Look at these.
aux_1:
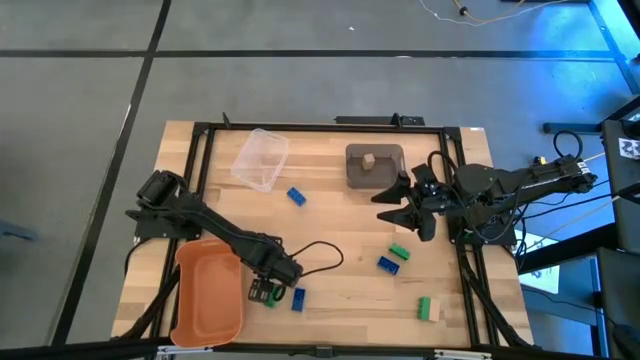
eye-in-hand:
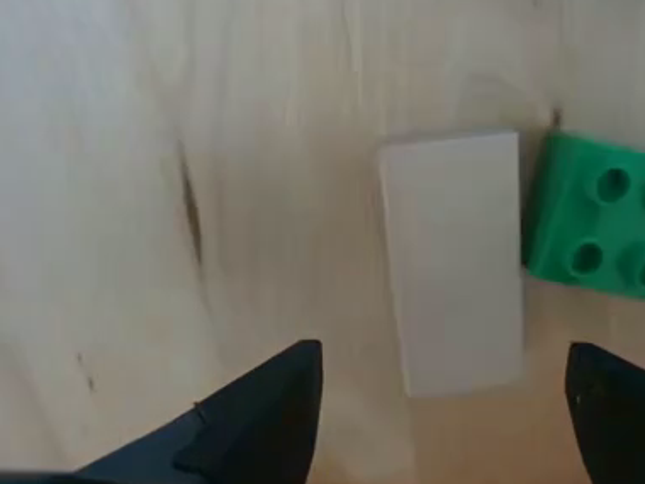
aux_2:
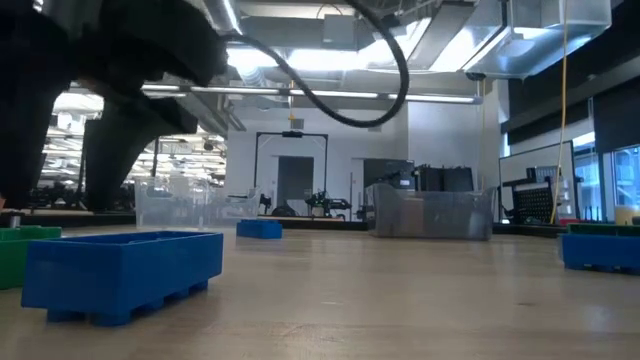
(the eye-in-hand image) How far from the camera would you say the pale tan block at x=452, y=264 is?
16.5 centimeters.
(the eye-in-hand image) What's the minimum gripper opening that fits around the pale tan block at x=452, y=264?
4.0 centimeters.
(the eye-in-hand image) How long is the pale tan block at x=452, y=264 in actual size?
8.3 centimeters.
